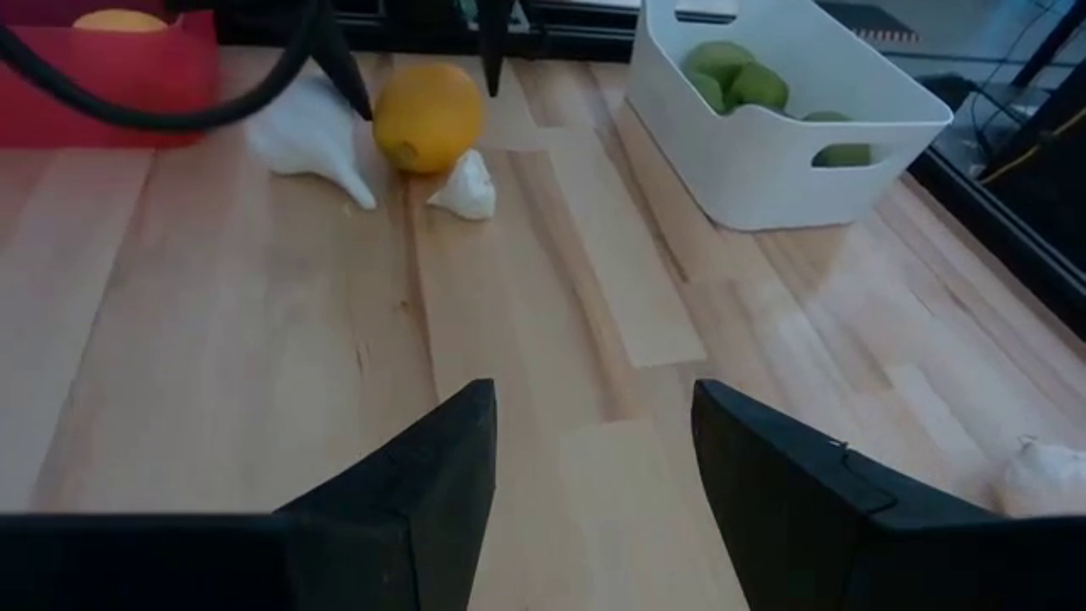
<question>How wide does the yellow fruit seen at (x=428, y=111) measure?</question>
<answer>~0.061 meters</answer>
